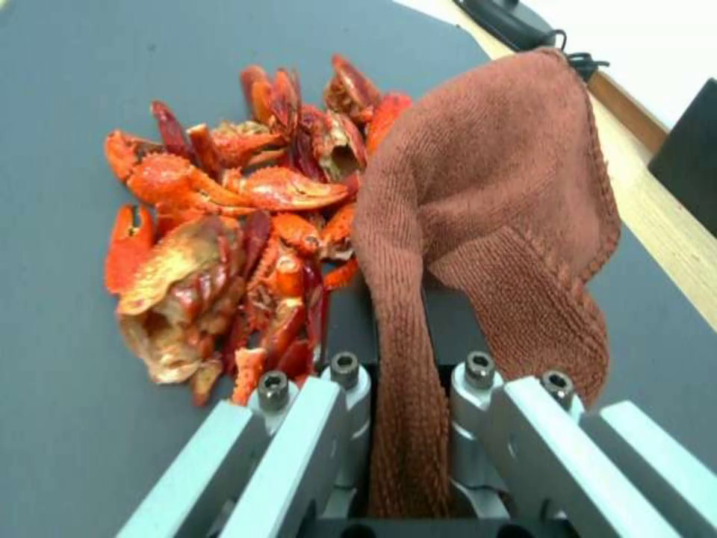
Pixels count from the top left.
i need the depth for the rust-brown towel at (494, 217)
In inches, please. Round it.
about 5 inches
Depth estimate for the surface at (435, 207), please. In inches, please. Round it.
about 5 inches
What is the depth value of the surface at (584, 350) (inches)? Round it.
about 5 inches
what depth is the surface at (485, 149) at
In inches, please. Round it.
about 5 inches
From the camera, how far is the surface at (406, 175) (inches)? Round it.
about 4 inches
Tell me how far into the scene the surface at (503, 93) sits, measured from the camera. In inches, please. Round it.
about 5 inches
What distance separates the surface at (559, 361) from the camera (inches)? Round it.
about 5 inches
